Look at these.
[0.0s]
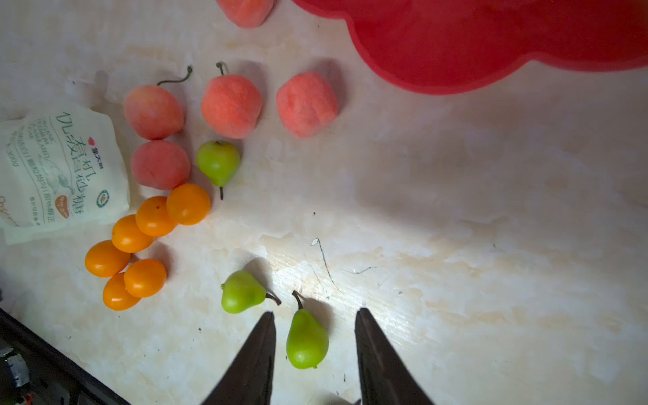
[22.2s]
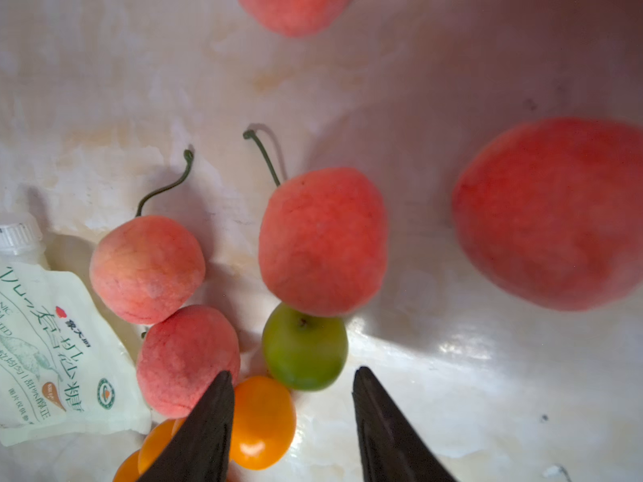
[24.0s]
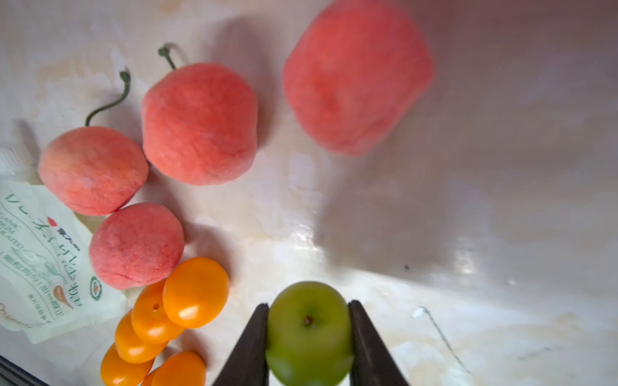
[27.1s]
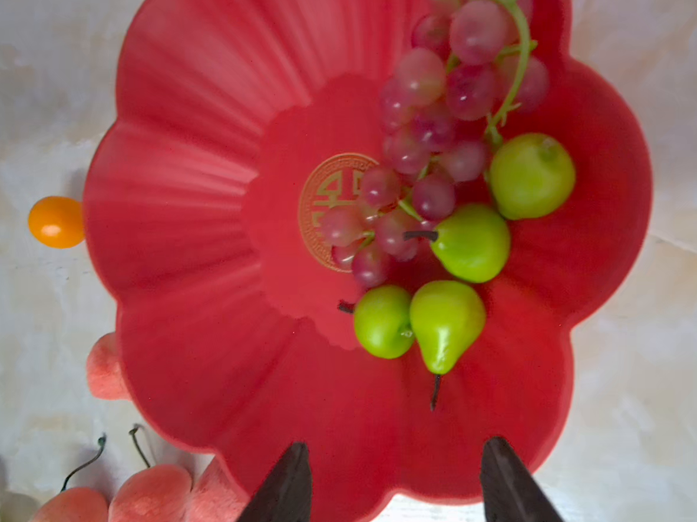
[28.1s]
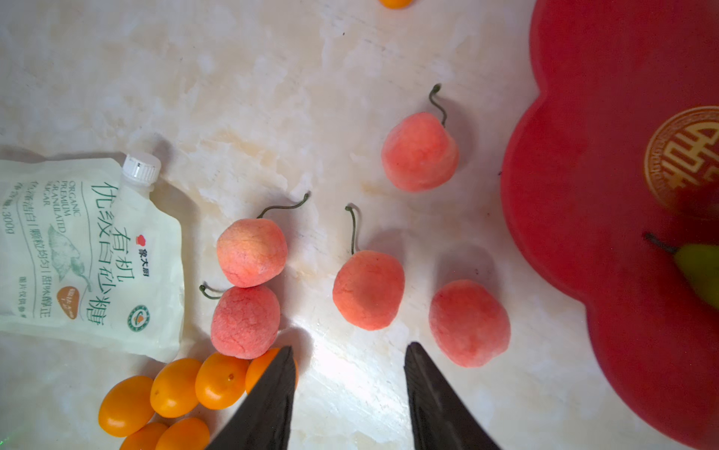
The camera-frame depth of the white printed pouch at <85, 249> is 0.203 m.
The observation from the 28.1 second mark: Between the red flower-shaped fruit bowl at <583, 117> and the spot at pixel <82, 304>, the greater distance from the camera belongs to the spot at pixel <82, 304>.
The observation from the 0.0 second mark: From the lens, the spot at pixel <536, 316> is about 0.144 m away.
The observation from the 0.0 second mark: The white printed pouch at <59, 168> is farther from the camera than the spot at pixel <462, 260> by 0.099 m.
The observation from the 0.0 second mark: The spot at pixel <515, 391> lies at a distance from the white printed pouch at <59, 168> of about 0.454 m.
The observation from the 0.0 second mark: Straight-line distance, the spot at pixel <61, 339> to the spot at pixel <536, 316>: 0.477 m.
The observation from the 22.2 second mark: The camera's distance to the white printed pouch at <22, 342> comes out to 0.176 m.
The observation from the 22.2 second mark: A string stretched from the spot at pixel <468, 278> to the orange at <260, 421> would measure 0.094 m.
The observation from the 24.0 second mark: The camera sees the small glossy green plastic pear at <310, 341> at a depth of 0.079 m.
